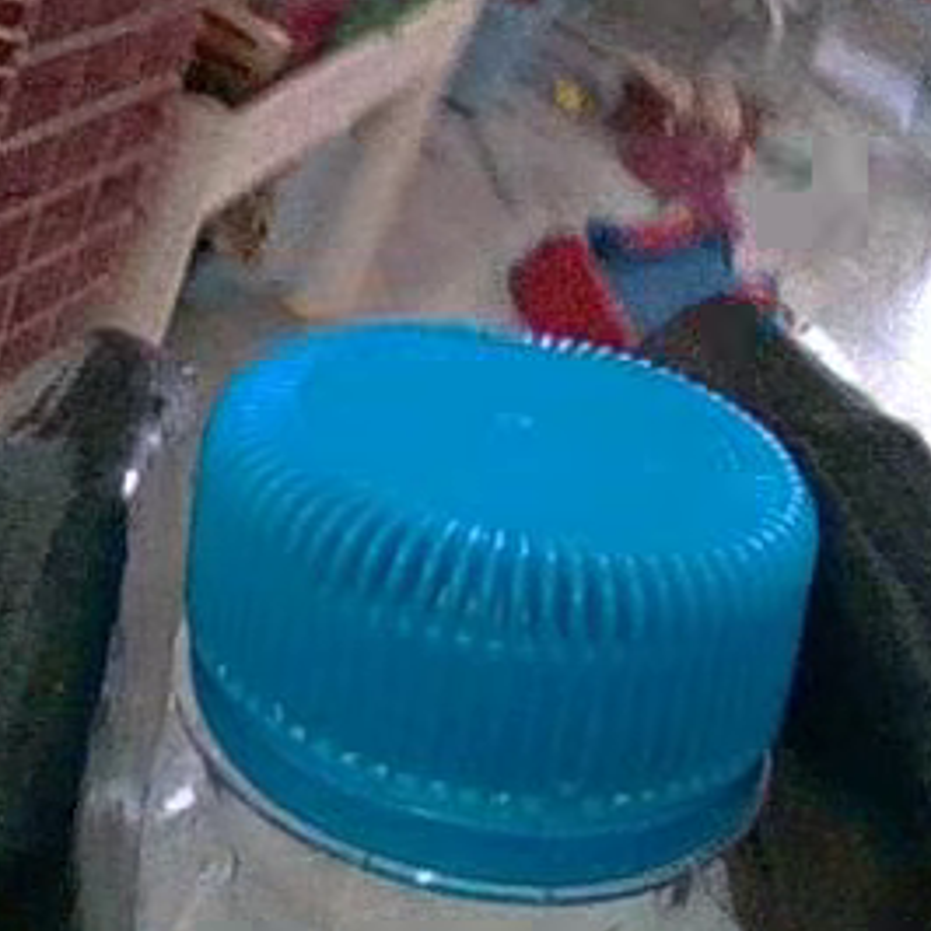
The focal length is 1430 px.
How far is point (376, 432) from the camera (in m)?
0.069
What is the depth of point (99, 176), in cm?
75.2
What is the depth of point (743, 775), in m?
0.066
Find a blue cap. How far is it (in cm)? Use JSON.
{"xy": [498, 593], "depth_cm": 5.9}
